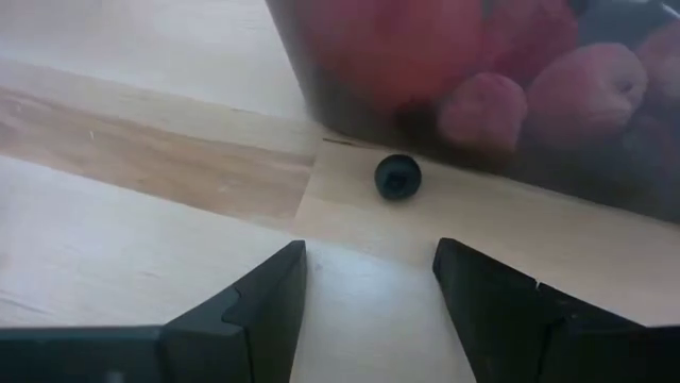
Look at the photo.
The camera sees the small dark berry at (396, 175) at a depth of 10.9 centimeters.
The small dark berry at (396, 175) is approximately 1.5 centimeters in width.
